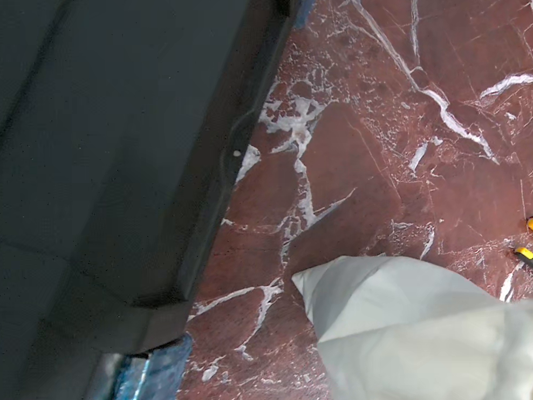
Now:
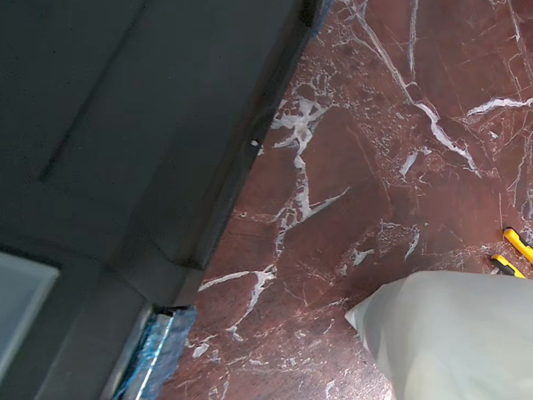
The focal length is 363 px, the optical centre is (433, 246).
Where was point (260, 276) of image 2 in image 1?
[266, 290]
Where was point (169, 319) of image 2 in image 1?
[145, 362]
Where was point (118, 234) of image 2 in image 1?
[55, 282]
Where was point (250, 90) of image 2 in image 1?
[209, 96]
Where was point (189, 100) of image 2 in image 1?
[131, 115]
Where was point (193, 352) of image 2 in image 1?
[203, 375]
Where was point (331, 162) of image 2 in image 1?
[334, 163]
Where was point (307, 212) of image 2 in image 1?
[311, 219]
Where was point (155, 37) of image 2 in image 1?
[83, 45]
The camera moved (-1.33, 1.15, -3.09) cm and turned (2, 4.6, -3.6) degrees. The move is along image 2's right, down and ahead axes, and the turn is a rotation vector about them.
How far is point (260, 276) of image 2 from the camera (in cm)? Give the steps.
Match in image 1: (266, 290)
Lens distortion: small
Without the rotation = (266, 290) rotated by (-2, -4.6, 3.6) degrees = (225, 293)
Disparity in x = 225 − 260 = -35 px
Pixels from centre = 225 − 433 = -208 px
Depth = (focal length × move right − pixels from centre × move ahead) / disparity = (363 × (-1.33) − (-208) × (-3.09)) / (-35) = (-482.79 − 642.72) / (-35) = -1125.51 / (-35) = 32.2 cm
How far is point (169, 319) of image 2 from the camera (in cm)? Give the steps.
Match in image 1: (145, 362)
Lens distortion: small, but non-square pixels can throw off triangulation
Depth ≈ 18.1 cm
